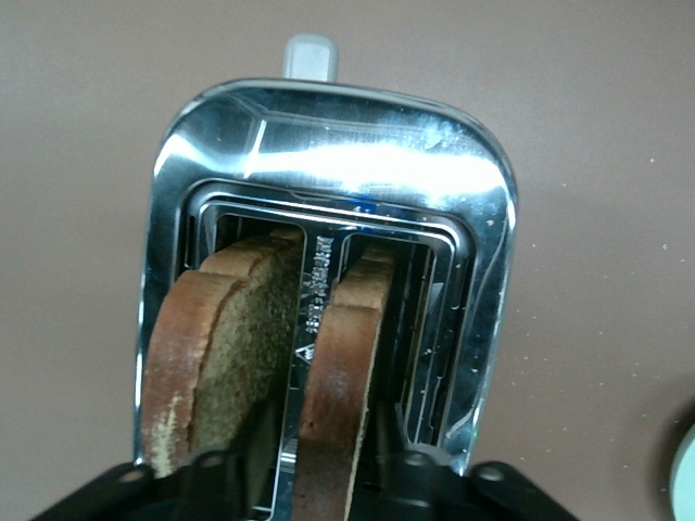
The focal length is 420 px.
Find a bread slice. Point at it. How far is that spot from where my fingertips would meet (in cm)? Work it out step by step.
Where the fingertips would meet: at (324, 424), depth ≈ 16.4 cm
Bread slice: at (333, 413), depth ≈ 13.4 cm
Ahead = object depth - fingertip depth = 13.4 - 16.4 = -3.0 cm
Right of the fingertips ≈ 0.5 cm
Down from the fingertips ≈ -1.5 cm
Distance = √(ahead² + right² + down²) = √((-3.0)² + 0.5² + (-1.5)²) = 3.4 cm
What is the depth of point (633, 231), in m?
0.34
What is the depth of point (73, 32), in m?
0.33
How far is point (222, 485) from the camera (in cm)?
10.3
